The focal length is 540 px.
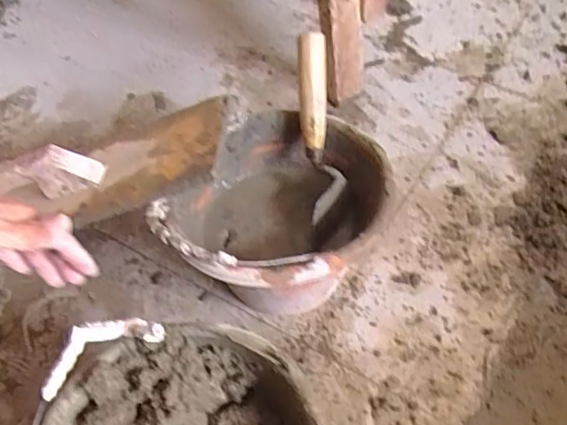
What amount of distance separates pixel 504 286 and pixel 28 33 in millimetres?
935

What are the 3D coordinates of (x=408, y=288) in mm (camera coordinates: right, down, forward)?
(173, 105, 722)

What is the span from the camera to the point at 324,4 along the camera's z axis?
2.656 ft

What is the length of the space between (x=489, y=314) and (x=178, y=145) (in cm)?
45.0

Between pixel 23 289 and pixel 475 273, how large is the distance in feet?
2.020

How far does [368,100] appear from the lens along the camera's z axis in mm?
954

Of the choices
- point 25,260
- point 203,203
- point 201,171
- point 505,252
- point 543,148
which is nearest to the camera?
point 25,260

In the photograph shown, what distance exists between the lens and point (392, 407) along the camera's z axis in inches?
24.33

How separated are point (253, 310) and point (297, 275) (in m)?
0.180

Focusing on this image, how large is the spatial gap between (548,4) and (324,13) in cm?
59.7

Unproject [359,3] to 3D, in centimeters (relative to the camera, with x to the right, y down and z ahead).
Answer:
(11.6, -30.7, 83.9)

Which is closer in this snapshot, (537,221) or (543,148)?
(537,221)

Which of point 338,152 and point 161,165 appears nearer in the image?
point 161,165

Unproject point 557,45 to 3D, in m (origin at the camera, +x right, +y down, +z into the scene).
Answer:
(0.532, -0.319, 1.054)

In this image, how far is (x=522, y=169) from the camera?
0.849 metres

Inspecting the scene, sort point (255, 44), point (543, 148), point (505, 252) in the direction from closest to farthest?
point (505, 252) < point (543, 148) < point (255, 44)

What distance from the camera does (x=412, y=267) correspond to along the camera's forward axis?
2.447 ft

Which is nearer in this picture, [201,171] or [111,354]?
[111,354]

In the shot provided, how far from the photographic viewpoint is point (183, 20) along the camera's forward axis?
1.073m

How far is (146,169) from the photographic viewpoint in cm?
62.2

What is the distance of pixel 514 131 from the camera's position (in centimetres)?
90.5

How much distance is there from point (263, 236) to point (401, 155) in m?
0.316

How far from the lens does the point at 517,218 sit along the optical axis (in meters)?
0.780
